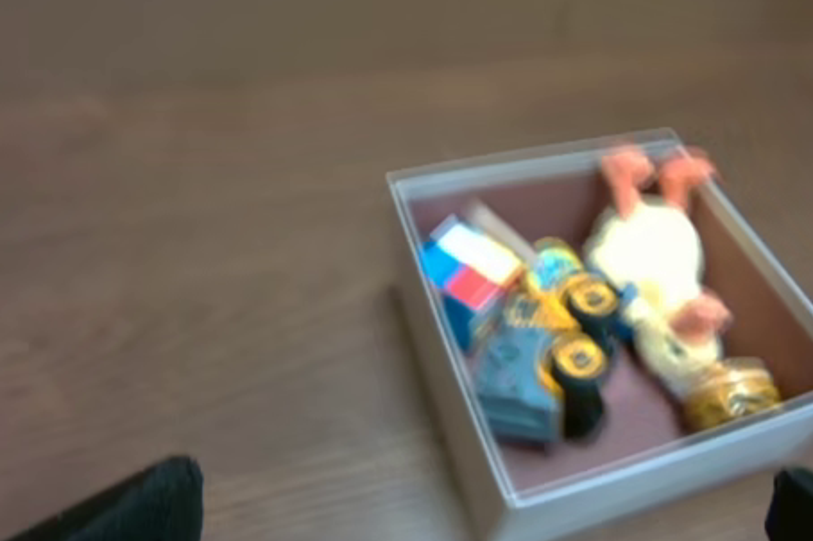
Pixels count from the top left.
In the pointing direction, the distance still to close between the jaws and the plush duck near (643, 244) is 25.8 cm.
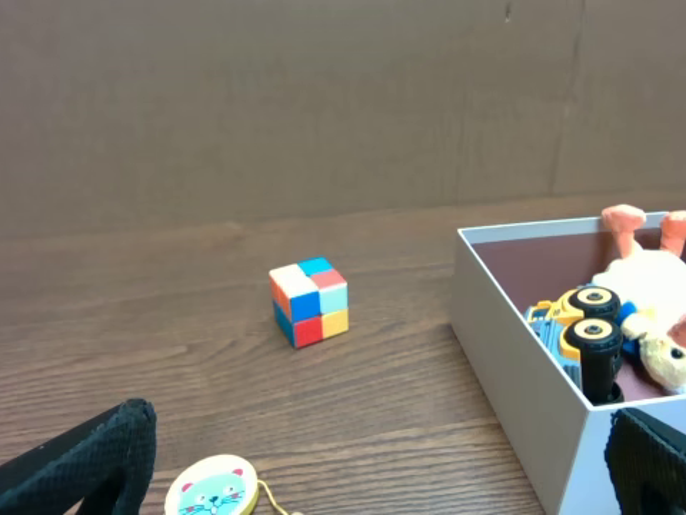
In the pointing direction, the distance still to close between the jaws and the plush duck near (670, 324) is 20.9 cm.
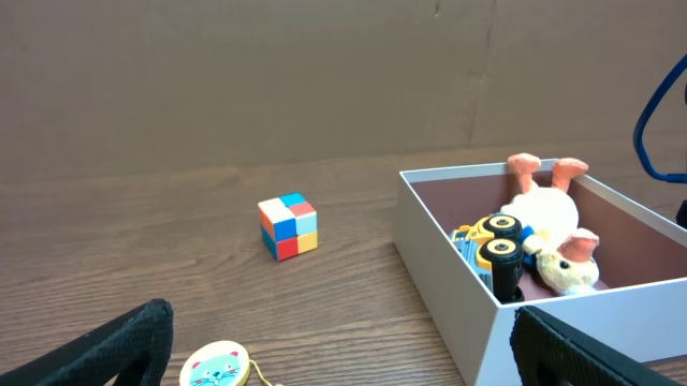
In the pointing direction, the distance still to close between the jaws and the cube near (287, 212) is 25.3 cm.
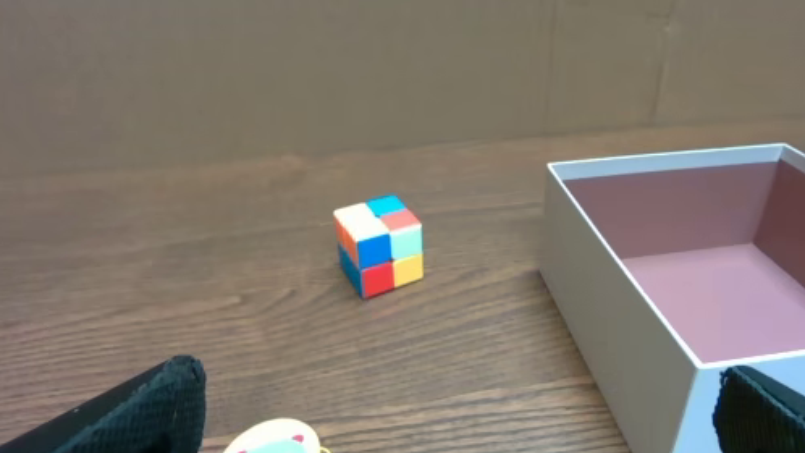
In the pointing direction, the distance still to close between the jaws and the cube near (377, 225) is 25.3 cm.
